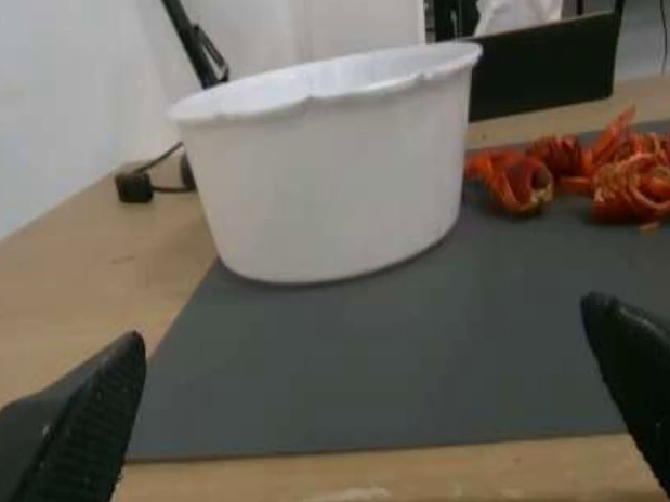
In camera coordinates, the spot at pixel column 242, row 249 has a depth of 13.5 inches.
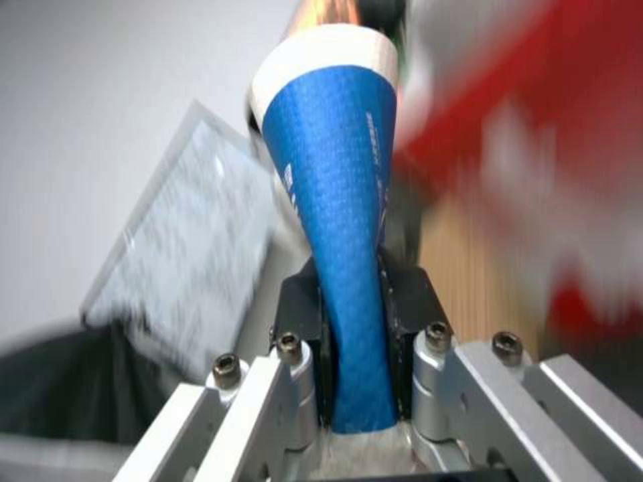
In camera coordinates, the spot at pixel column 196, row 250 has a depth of 90.3 inches.
